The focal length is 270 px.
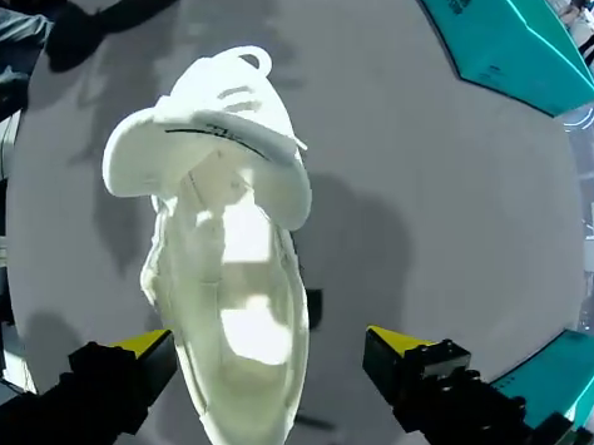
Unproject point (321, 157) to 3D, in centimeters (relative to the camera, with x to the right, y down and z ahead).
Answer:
(2.3, -5.9, 23.6)

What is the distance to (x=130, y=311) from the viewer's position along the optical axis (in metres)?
0.204

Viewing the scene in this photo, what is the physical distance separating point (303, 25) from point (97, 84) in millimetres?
253

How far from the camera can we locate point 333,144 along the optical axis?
0.783 ft

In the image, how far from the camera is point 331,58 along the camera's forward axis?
0.248 meters

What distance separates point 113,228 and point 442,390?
26.8 cm

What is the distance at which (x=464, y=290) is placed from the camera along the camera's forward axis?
244 millimetres

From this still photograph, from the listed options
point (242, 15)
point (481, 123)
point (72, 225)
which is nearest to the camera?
point (72, 225)

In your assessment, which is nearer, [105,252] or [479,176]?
[105,252]

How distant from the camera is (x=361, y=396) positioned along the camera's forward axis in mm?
223

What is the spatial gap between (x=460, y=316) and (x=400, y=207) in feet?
0.470

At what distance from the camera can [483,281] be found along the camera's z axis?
248 millimetres

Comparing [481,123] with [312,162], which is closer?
[312,162]

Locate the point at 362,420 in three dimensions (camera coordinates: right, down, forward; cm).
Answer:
(7.7, 20.9, 22.1)

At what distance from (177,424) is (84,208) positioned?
0.813 ft

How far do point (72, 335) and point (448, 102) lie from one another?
50.9 centimetres

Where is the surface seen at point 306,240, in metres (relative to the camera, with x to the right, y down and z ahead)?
(0.008, 0.015, 0.229)

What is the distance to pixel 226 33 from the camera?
0.238 meters

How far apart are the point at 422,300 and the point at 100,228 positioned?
32.6 centimetres

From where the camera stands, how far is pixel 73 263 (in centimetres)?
19.9

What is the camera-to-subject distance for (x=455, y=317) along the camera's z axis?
9.46 inches

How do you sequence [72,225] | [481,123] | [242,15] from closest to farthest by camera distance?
1. [72,225]
2. [242,15]
3. [481,123]
